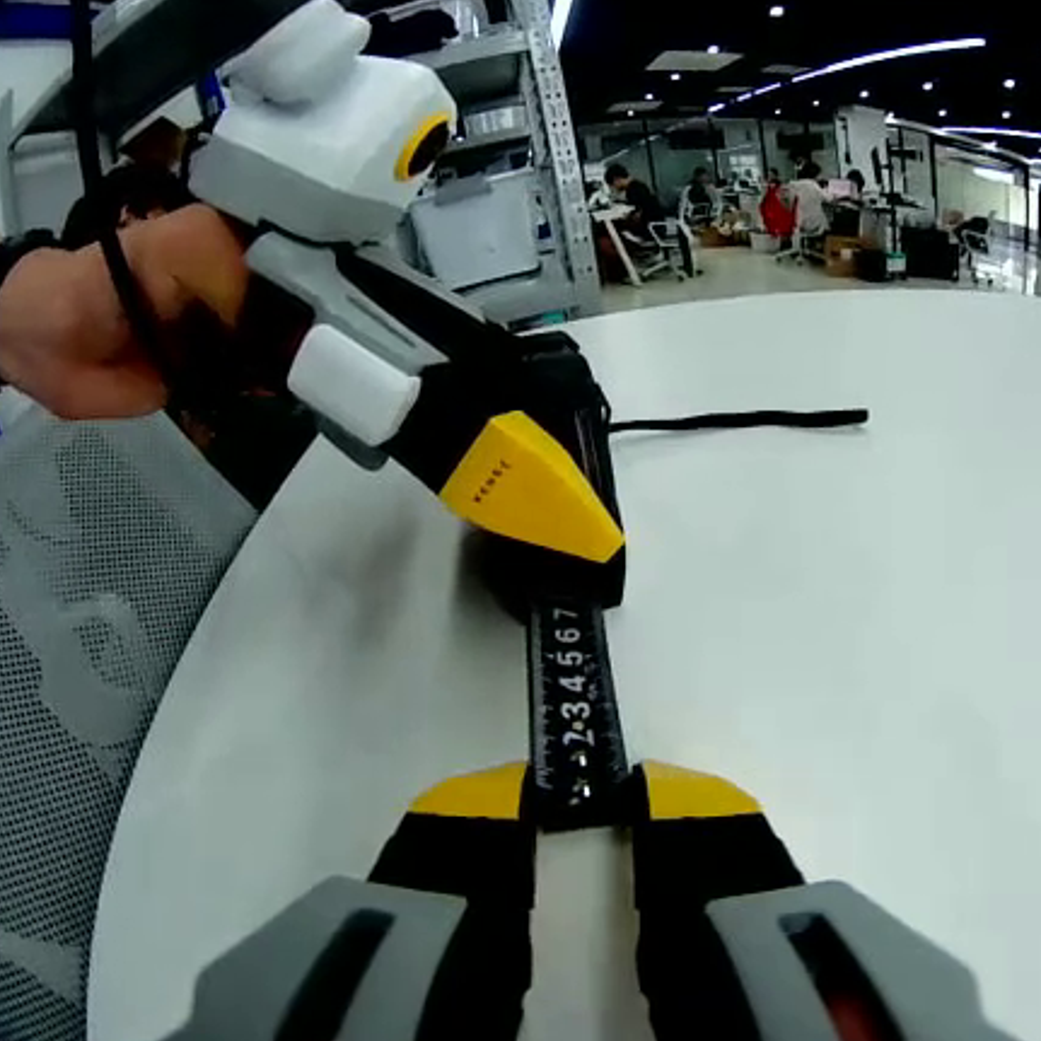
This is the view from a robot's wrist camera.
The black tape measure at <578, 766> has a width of 0.021 m.
